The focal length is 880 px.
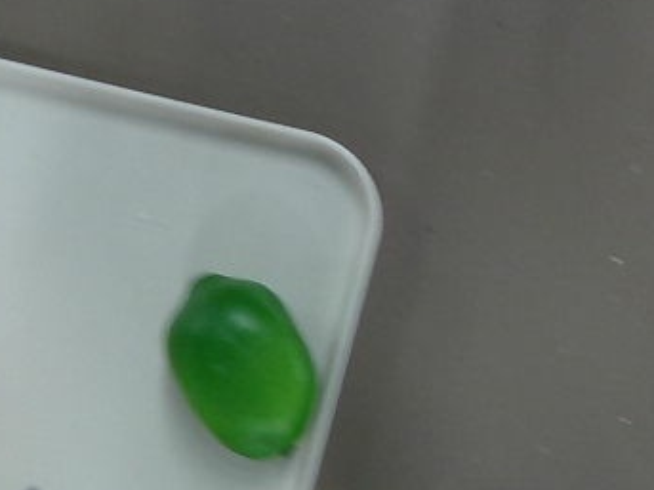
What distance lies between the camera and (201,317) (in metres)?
0.315

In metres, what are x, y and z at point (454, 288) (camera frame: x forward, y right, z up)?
(0.349, 0.051, -0.017)

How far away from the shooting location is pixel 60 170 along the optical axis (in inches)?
14.07

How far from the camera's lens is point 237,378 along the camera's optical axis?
0.311m

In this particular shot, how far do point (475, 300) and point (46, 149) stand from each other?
0.183 meters

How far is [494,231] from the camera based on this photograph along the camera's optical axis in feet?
1.139

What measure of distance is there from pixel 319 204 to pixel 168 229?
2.42 inches

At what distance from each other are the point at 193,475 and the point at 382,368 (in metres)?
0.088

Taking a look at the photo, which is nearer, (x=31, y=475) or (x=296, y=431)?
(x=296, y=431)

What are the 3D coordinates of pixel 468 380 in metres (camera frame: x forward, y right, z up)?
(0.351, 0.056, -0.054)

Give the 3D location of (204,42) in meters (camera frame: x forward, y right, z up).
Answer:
(0.352, -0.049, 0.081)

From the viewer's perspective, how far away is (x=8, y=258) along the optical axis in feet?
1.184

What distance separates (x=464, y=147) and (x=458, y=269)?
0.048 metres

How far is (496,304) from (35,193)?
0.191m

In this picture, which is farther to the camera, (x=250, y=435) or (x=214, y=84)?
(x=214, y=84)

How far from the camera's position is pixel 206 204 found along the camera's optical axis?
0.353 meters

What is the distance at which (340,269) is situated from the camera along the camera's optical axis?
350mm

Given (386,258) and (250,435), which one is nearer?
(250,435)

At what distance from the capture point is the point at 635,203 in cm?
34.3

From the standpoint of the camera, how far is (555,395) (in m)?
0.349

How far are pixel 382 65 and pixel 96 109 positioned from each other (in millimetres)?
116
